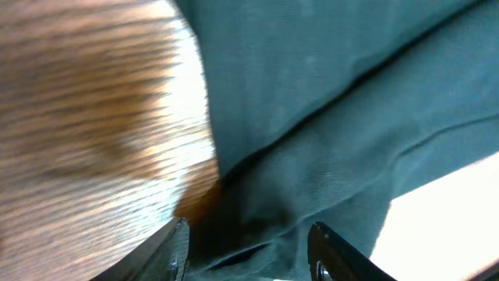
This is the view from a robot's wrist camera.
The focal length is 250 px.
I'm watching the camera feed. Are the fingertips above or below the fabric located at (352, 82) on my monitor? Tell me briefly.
The fingertips appear below the fabric located at (352, 82) in the photo.

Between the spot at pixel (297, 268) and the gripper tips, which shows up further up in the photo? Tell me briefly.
The gripper tips are further up in the photo.

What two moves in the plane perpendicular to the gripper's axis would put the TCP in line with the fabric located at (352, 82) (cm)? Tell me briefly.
Shift 4.9 cm to the right and 4.4 cm up.

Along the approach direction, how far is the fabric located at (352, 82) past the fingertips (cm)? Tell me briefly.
Around 4.9 cm to go.

